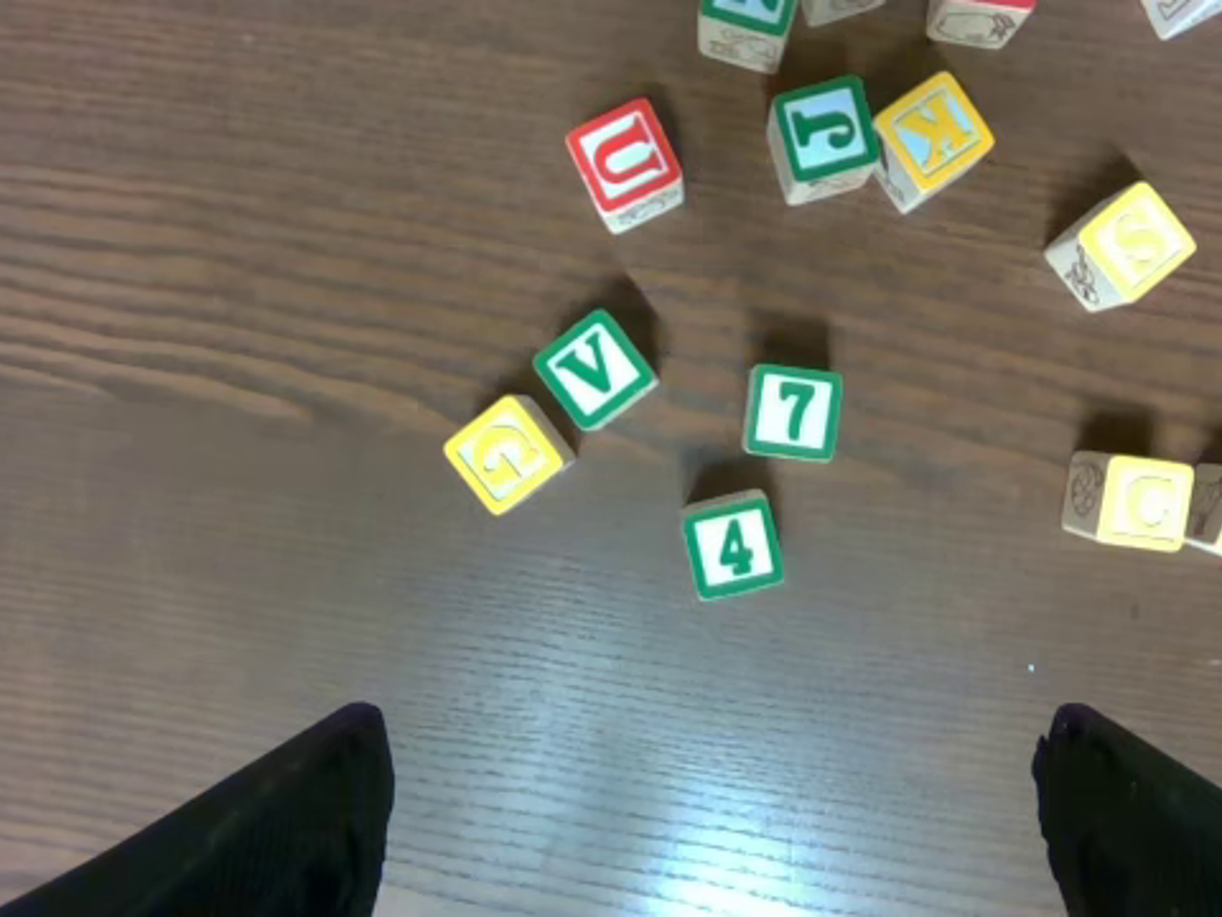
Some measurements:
Prompt: If the column index for the yellow cube at pixel (507, 454) were accidentally copied from the green cube at pixel (795, 396), would it be too large or too small, with columns numbered left to right?
A. too small
B. too large
Response: B. too large

Prompt: In the camera image, the green cube at pixel (795, 396) is present on which side of the yellow cube at pixel (507, 454): left or right?
A. left
B. right
Response: B. right

